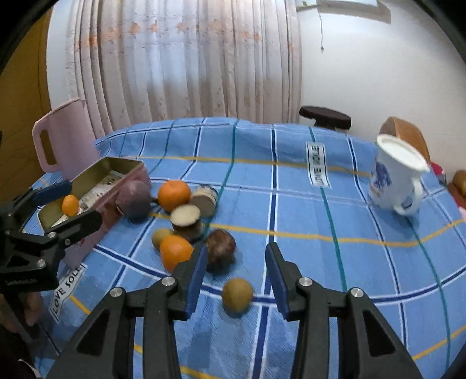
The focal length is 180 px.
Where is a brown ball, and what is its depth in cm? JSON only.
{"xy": [221, 247], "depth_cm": 15.7}
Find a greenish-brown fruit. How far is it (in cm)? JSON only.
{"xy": [237, 294], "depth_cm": 12.6}
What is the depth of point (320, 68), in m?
1.617
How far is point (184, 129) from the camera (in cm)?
36.2
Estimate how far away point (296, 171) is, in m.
0.297
